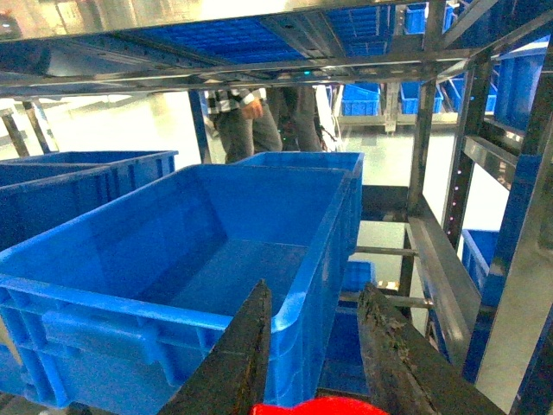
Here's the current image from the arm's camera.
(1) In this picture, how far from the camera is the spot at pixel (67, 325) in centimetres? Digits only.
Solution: 28.8
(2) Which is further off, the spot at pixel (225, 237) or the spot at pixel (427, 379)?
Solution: spot at pixel (225, 237)
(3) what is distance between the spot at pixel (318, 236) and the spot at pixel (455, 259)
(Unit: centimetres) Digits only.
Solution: 43.8
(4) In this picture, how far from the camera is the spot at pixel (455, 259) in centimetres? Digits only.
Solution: 68.6
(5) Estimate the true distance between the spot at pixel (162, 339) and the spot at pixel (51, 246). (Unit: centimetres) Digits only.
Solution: 23.3
